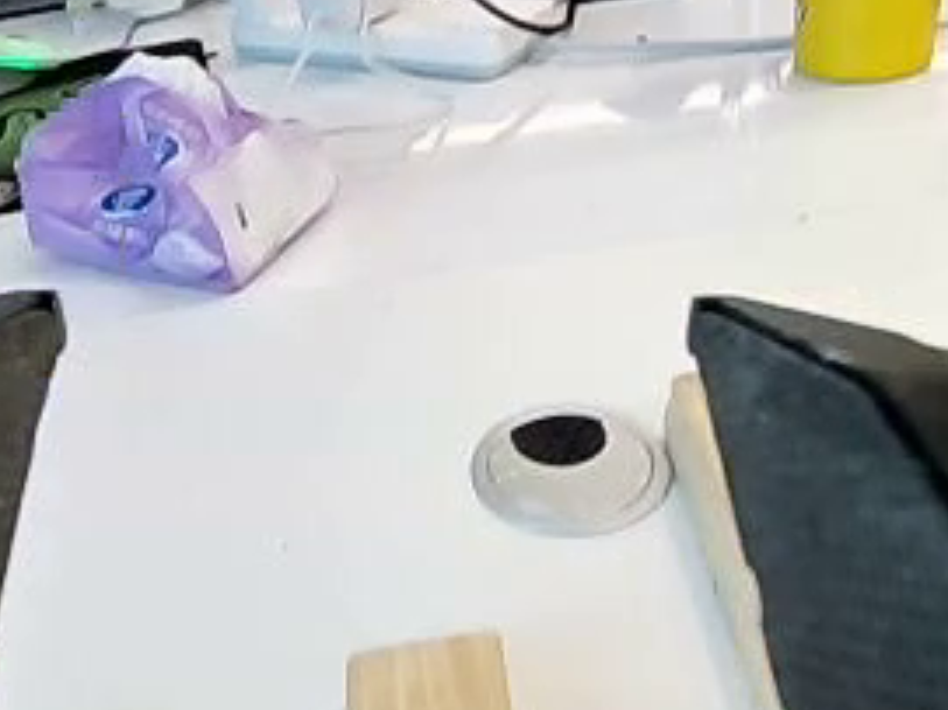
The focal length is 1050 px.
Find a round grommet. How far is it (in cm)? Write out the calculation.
Location: (557, 470)
Edges: (474, 470), (669, 470)
Size in the image = 669 − 474 = 195 px
True size ≈ 5.7 cm
Depth = focal length × true size / size in the image = 1050 × 5.7 / 195 = 30.7 cm
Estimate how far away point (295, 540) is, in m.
0.304
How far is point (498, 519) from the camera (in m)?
0.302
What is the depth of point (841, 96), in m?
0.545
